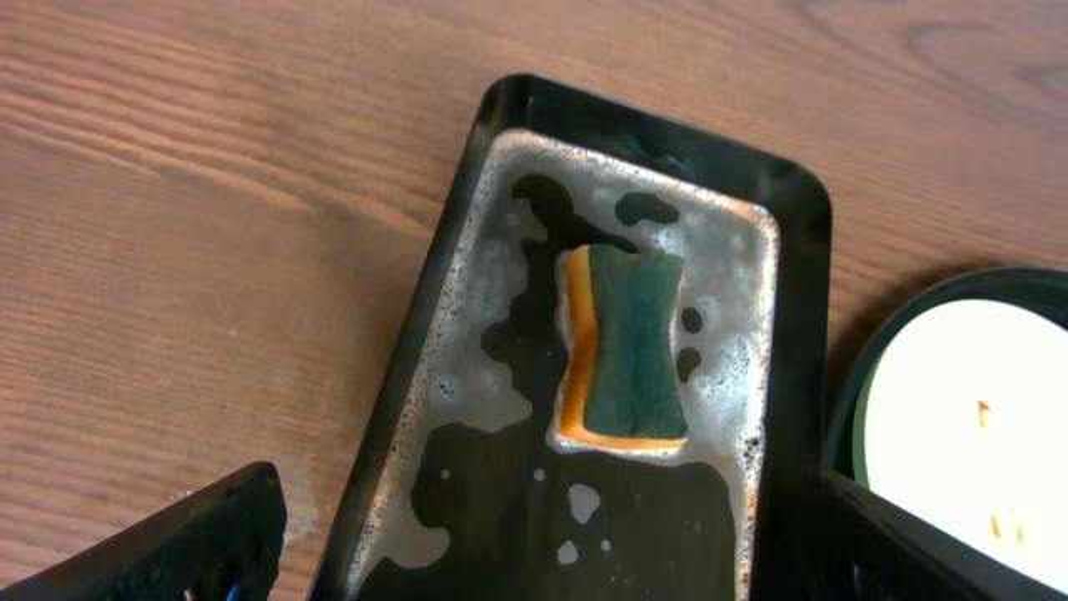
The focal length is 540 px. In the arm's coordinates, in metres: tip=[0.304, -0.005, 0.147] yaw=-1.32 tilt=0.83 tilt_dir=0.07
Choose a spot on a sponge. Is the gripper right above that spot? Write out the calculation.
Sponge: pixel (621, 408)
Where the gripper would land: (465, 499)
Offset right in the picture: about 0.063 m
Offset up in the picture: about 0.037 m
Picture right, in the arm's axes = (cos(yaw), sin(yaw)) = (cos(-1.32), sin(-1.32)) = (0.248, -0.969)
Picture up, in the arm's axes = (-sin(yaw), cos(yaw)) = (0.969, 0.248)
Move = offset right * picture right + offset up * picture up = 0.063 * (0.248, -0.969) + 0.037 * (0.969, 0.248) = (0.051, -0.052) m
New position = tip + move = (0.304, -0.005) + (0.051, -0.052) = (0.355, -0.057) m
Length of the move = sqrt(0.051^2 + (-0.052)^2) = 0.073 m
Lined up (within 0.02 m)? 0.073 >= 0.02, so no
